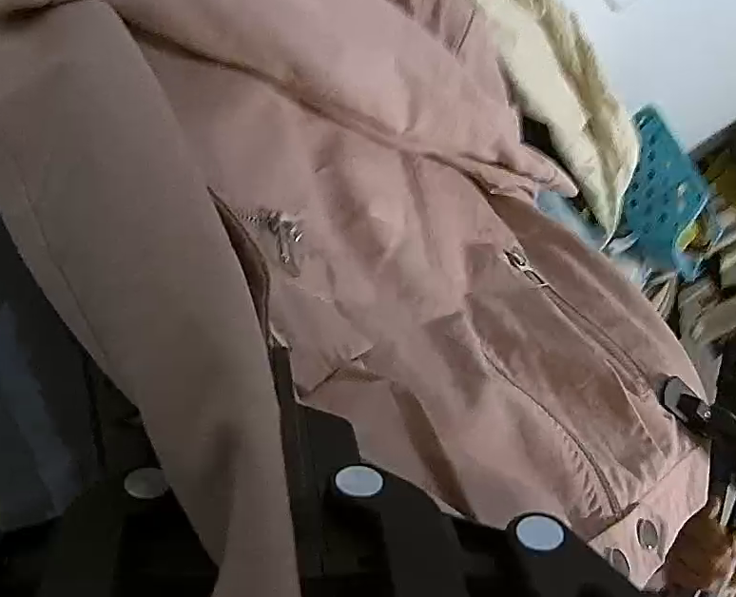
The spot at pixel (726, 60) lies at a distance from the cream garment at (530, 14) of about 66 cm.
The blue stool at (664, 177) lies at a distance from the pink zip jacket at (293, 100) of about 94 cm.
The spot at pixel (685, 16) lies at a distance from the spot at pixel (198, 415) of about 97 cm.
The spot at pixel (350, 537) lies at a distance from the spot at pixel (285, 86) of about 20 cm.
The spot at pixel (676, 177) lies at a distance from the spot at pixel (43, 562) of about 111 cm.
